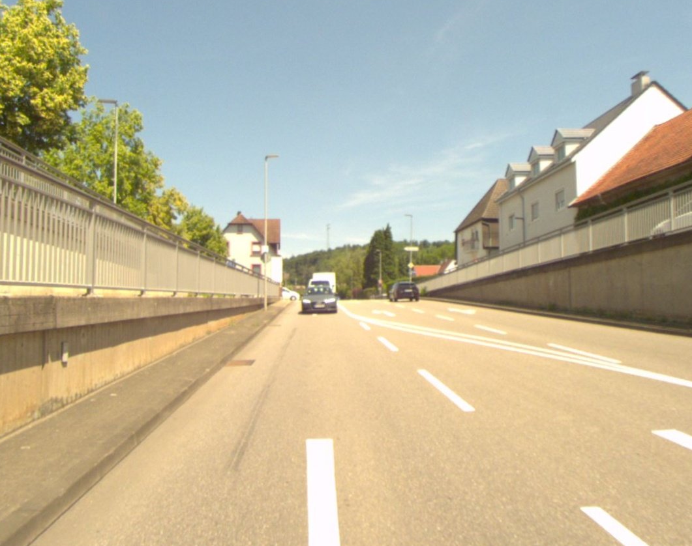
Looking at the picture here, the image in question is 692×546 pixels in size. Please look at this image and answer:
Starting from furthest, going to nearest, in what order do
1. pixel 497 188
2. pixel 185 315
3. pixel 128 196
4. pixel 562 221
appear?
pixel 497 188, pixel 562 221, pixel 128 196, pixel 185 315

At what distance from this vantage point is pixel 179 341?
40.1 ft

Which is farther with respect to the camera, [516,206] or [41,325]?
[516,206]

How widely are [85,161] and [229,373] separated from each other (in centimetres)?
2350

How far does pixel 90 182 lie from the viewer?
97.3 feet

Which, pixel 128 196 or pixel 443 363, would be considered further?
pixel 128 196

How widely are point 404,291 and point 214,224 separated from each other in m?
22.3

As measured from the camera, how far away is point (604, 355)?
12.4 m

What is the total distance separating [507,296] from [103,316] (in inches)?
1019

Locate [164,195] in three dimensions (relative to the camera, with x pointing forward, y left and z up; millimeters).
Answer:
(40395, 12694, 5316)

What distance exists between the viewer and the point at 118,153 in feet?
97.4

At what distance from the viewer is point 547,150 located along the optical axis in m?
43.5

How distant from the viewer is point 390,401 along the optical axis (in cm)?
820

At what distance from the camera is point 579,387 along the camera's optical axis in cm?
881

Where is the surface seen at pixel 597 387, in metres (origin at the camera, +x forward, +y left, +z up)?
(8.86, -3.62, -1.68)

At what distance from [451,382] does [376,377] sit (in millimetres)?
1328

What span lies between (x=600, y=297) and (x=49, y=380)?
62.0ft

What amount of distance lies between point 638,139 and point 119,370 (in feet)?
124

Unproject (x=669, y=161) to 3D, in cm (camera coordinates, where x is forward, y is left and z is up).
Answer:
(2933, -1518, 525)

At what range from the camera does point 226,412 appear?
7613 mm

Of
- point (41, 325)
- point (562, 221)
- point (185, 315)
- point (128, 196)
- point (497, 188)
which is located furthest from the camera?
point (497, 188)

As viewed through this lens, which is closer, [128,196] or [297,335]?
[297,335]

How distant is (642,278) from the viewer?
1834 centimetres
